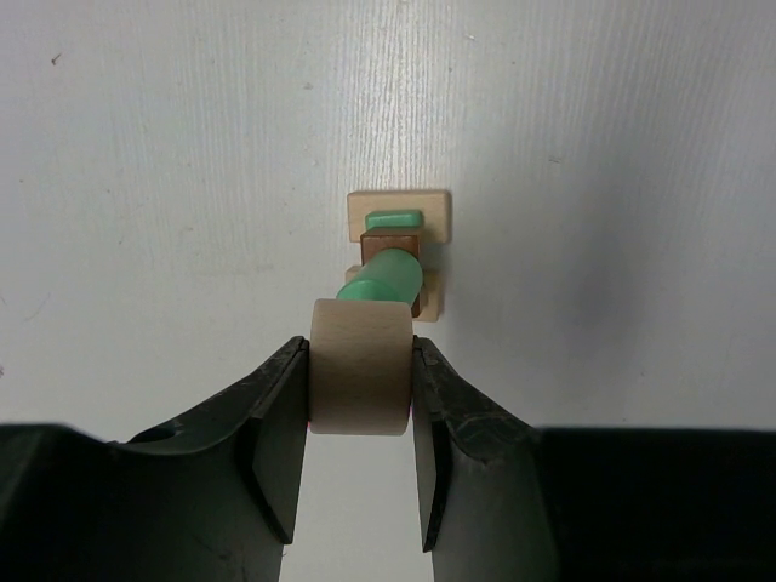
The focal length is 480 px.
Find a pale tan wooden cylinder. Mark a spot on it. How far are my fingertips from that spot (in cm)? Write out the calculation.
Where the fingertips would meet: at (361, 349), depth ≈ 14.9 cm
Pale tan wooden cylinder: at (359, 338), depth ≈ 13.3 cm
Ahead = object depth − fingertip depth = 13.3 − 14.9 = -1.6 cm
Right of the fingertips ≈ 0.0 cm
Down from the fingertips ≈ -0.5 cm
Total distance = √(ahead² + right² + down²) = √((-1.6)² + 0.0² + (-0.5)²) = 1.7 cm
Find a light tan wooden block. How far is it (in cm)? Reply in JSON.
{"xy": [432, 203], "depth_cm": 27.8}
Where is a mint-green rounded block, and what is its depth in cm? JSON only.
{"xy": [392, 278], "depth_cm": 20.1}
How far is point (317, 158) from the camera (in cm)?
29.8
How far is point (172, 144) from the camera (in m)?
0.316
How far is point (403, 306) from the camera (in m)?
0.145
